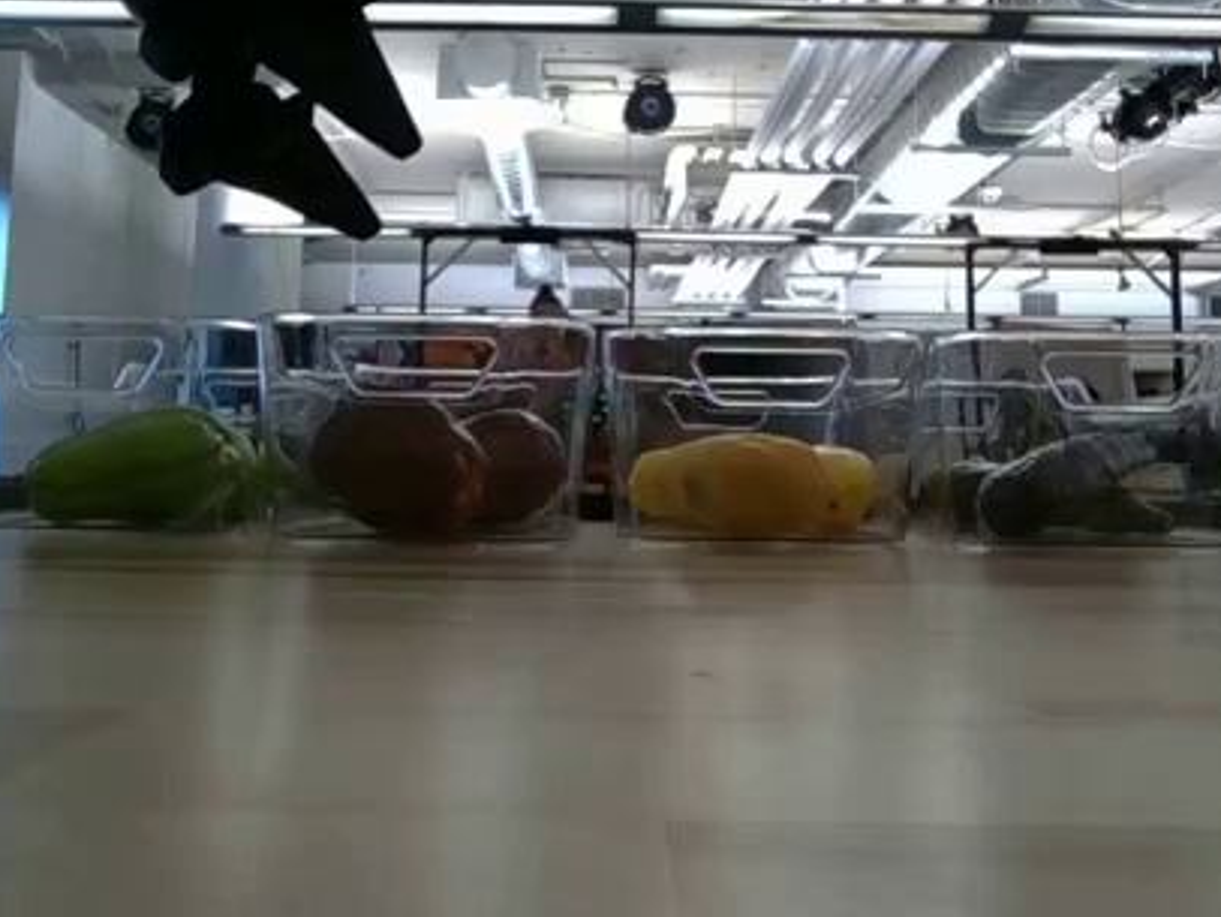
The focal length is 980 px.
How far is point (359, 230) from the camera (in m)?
0.386
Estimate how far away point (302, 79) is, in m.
0.329
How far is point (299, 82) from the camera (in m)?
0.330
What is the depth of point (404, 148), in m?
0.340
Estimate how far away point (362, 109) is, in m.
0.333
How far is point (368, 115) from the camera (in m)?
0.334
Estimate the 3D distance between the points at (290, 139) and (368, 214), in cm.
4.5
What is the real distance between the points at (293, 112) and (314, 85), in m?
0.079
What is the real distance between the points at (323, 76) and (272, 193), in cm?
7.8
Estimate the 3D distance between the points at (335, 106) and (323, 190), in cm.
6.1
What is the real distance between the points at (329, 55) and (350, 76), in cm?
0.9
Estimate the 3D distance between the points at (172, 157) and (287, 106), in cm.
5.1
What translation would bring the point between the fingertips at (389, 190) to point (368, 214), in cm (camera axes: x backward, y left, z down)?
-2.3, 1.3, 0.5
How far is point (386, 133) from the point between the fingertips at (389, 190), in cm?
3.4
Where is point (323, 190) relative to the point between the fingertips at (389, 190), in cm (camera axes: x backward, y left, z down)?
-2.0, 3.0, -0.4
